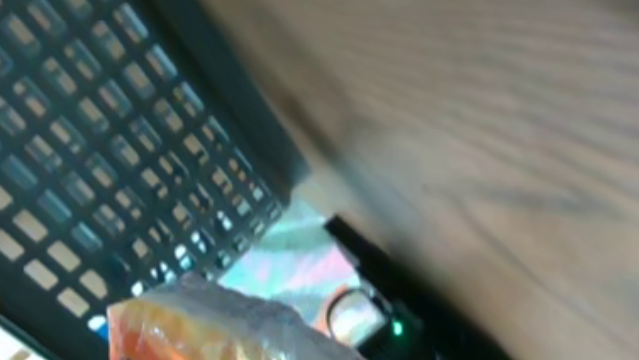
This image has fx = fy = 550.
The z-distance from the camera to the surface at (463, 337) is 0.41 m.
The surface at (280, 337) and the surface at (463, 337) are 0.35 m apart.
Comparing how far the surface at (404, 320) and the surface at (280, 337) are from the camera, the farther is the surface at (404, 320).
In this image, the depth of the surface at (183, 145) is roughly 0.47 m.
The nearer to the camera, of the surface at (287, 84) and the surface at (63, 292), is the surface at (287, 84).
